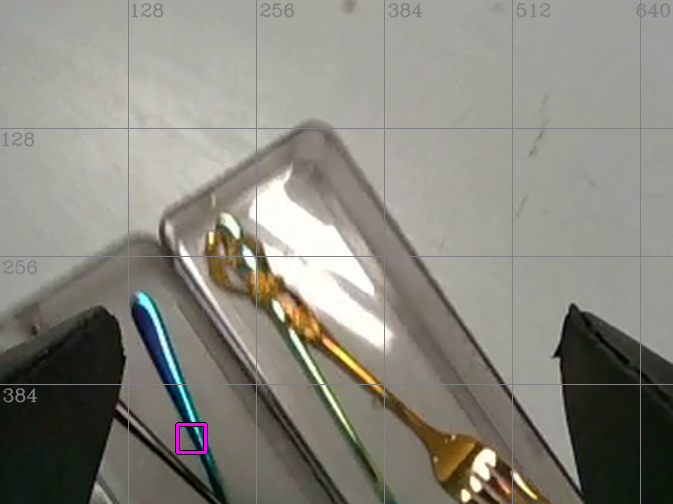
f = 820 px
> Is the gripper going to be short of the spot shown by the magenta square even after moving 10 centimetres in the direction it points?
no
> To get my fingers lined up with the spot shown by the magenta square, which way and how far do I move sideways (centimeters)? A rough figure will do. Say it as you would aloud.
seven centimetres to the left
